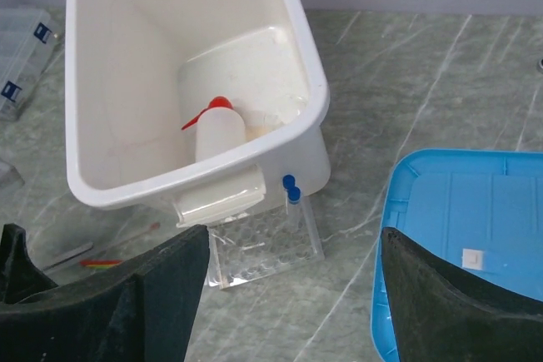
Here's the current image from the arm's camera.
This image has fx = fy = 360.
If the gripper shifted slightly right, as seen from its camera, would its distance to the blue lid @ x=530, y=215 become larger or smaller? smaller
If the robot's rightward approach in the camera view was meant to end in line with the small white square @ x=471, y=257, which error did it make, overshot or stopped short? stopped short
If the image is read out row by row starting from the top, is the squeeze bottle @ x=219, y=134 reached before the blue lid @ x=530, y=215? yes
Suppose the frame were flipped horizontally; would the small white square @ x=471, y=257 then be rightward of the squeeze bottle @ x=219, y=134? no
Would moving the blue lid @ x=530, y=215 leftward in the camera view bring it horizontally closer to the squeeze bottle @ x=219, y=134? yes
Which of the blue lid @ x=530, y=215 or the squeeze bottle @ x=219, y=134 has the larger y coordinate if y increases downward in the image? the blue lid
